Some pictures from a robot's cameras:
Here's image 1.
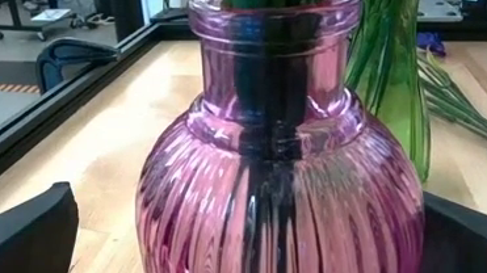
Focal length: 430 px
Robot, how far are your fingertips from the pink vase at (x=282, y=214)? 35 millimeters.
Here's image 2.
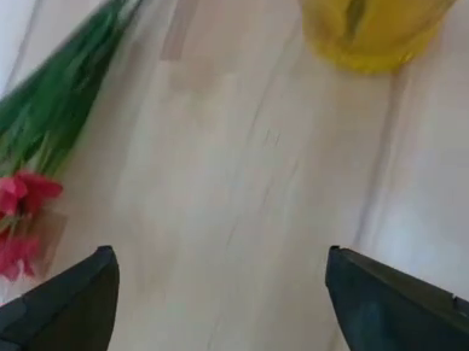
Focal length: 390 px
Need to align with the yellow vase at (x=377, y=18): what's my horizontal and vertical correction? Right: 63 millimeters and up: 68 millimeters.
